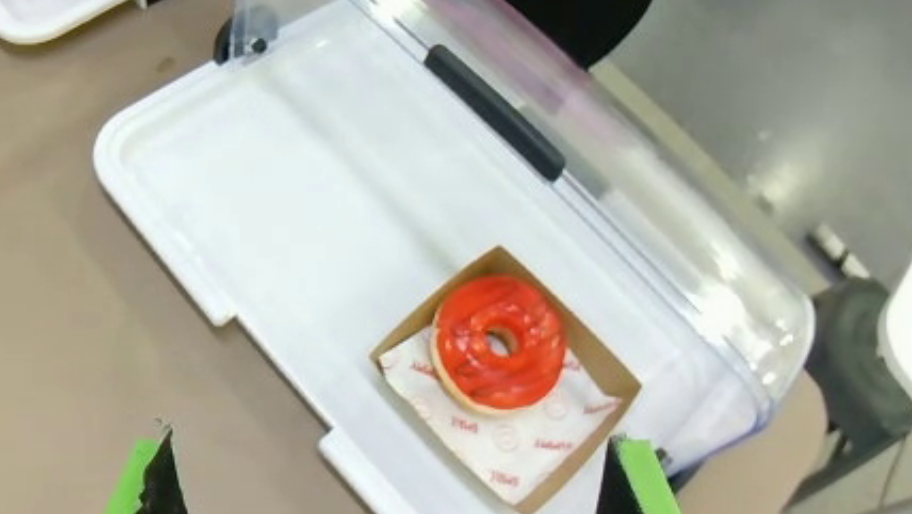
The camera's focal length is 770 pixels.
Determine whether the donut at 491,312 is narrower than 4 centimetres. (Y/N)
N
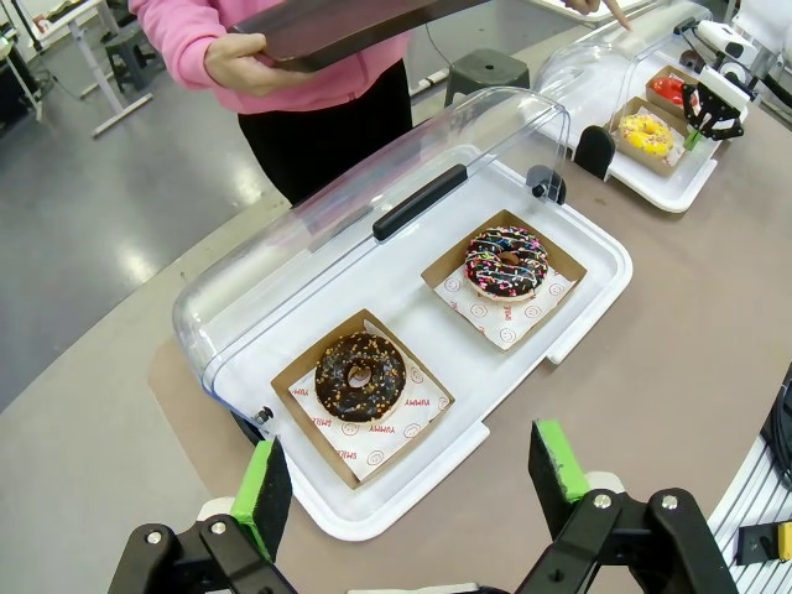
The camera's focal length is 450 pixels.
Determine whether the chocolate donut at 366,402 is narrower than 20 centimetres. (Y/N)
Y
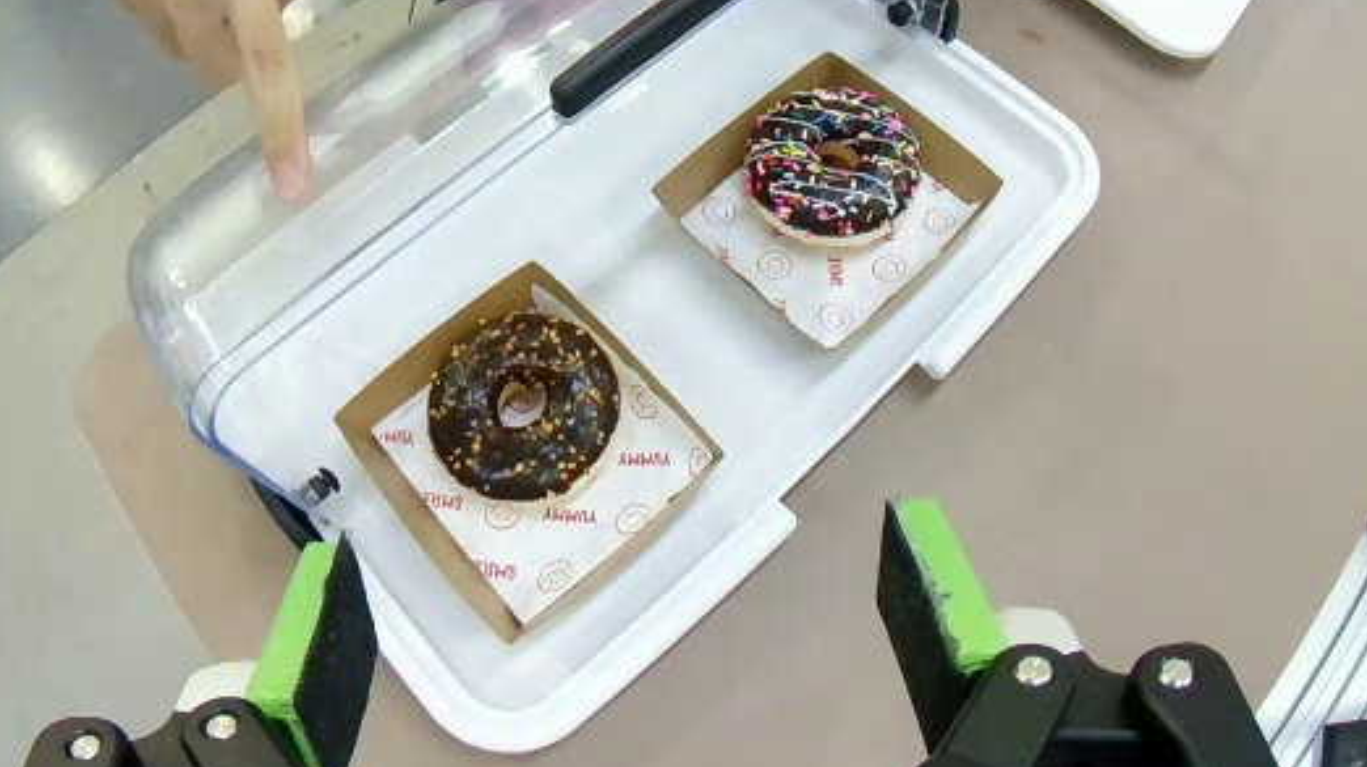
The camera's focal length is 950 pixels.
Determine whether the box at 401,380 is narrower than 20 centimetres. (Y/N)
Y
